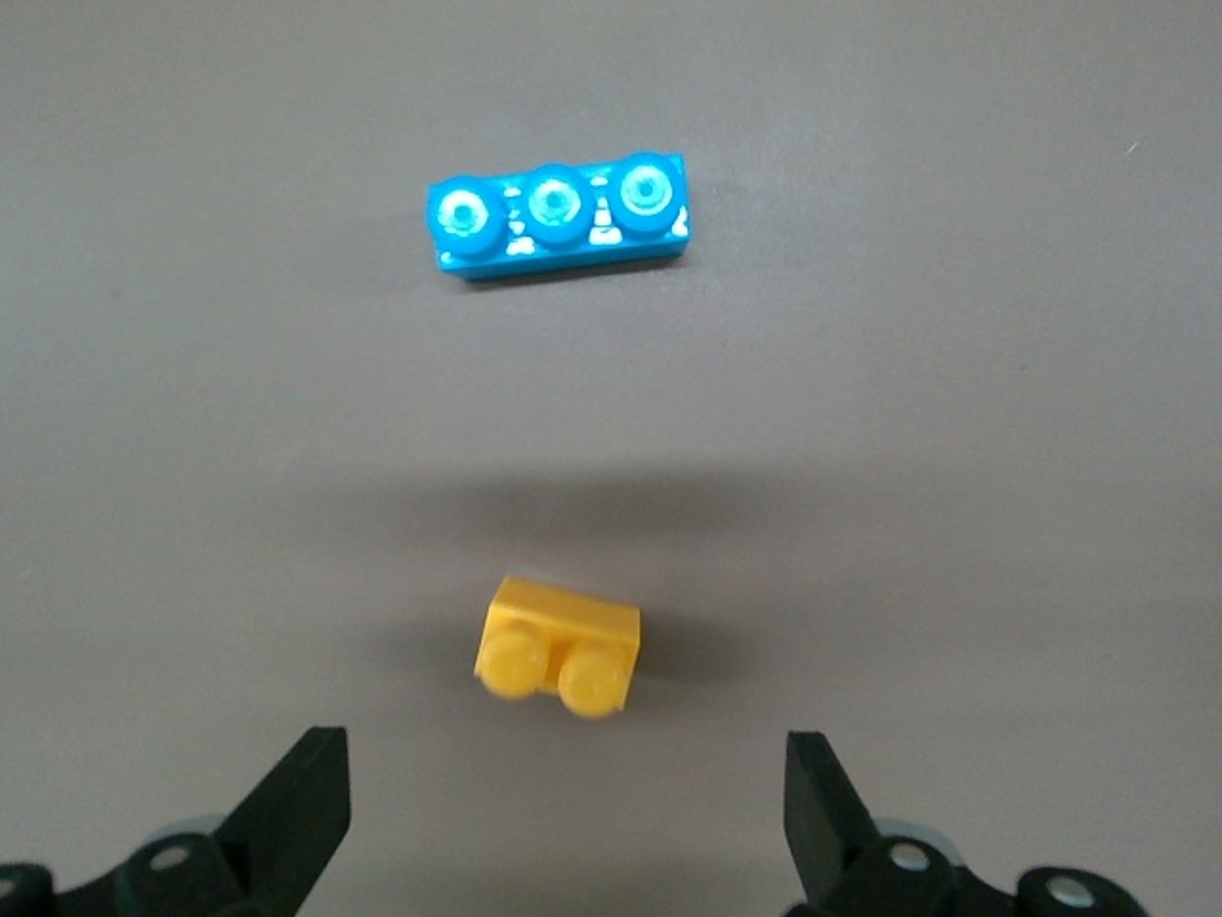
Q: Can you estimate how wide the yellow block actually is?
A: 0.061 m.
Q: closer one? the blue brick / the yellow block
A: The blue brick.
